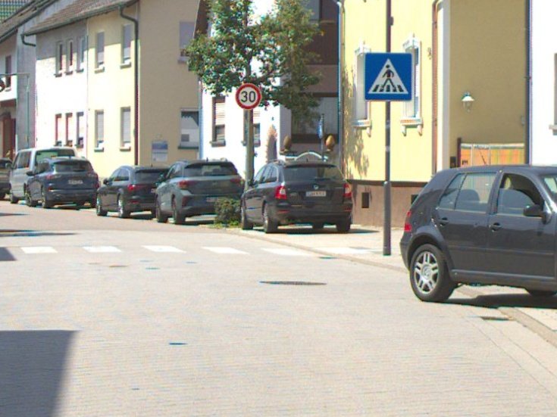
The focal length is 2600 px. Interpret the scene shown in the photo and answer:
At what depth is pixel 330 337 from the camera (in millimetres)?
21879

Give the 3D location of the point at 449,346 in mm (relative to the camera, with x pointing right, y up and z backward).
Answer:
(1382, -1112, -21084)

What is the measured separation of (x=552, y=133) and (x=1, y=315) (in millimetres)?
24631

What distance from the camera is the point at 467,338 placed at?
22047 millimetres

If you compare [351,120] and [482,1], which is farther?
[351,120]

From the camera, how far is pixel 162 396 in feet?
53.5

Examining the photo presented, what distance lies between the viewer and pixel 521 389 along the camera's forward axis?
17603mm

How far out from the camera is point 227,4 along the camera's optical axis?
73.5 m

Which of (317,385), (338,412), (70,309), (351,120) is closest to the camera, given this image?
(338,412)

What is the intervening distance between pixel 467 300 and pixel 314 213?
78.7 ft

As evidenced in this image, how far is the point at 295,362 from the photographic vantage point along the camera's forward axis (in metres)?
18.9

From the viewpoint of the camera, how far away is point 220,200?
61.9 metres

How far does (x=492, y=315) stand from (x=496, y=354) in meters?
5.62

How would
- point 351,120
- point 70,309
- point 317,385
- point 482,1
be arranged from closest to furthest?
point 317,385, point 70,309, point 482,1, point 351,120

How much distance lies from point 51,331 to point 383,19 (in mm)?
36315

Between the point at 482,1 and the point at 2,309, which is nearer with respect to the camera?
the point at 2,309

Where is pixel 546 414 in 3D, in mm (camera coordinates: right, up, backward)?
(1638, -1256, -15967)

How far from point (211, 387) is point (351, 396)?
3.13ft

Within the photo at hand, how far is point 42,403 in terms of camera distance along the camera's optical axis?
51.8 ft

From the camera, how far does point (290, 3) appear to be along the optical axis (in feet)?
220

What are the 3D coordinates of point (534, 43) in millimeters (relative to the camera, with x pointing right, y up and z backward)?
(5149, 3290, -52267)

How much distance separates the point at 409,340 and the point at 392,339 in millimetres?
202
